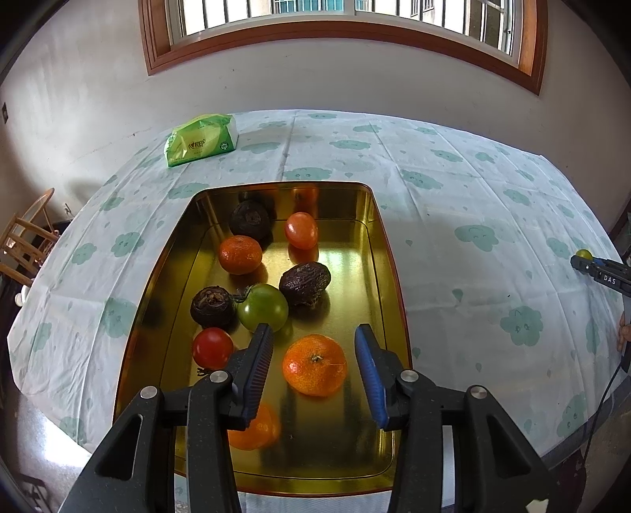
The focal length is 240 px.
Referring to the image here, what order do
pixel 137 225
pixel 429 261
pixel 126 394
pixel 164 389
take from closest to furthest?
1. pixel 126 394
2. pixel 164 389
3. pixel 429 261
4. pixel 137 225

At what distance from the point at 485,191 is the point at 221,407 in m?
0.420

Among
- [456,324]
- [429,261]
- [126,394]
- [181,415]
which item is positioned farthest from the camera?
[429,261]

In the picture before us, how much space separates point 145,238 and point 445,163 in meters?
0.476

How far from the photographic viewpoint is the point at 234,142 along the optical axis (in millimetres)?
387

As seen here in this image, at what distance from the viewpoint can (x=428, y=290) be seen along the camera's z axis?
199 mm

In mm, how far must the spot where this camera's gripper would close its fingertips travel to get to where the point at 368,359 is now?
48

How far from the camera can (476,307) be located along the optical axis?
0.184 m

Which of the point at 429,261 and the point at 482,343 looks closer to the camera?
the point at 482,343

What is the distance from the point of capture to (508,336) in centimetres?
16.3

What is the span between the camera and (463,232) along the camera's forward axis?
9.60 inches

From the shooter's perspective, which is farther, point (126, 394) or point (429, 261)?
point (429, 261)

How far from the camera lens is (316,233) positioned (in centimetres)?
21.6

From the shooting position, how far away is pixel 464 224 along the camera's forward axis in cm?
25.2

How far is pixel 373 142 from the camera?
0.392 meters

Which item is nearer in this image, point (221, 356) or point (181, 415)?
point (181, 415)

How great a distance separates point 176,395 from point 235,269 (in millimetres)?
136

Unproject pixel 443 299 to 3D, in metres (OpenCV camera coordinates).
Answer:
(0.114, 0.028, 0.192)

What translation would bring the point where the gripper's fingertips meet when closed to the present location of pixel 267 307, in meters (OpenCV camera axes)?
(-0.031, -0.008, 0.030)

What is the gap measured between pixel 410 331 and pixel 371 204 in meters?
0.112

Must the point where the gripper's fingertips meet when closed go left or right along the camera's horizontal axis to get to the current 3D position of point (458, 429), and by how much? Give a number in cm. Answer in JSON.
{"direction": "right", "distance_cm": 4.7}

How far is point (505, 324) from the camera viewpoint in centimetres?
17.0

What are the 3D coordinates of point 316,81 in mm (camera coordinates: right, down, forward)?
(8, -621, 631)

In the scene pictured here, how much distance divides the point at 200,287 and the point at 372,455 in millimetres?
196

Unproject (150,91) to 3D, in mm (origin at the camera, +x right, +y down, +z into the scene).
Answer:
(-661, -716, 613)

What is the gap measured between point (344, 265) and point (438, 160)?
0.995 feet

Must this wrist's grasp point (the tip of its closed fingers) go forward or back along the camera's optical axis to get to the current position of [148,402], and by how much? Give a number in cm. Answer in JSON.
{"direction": "back", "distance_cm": 7.4}
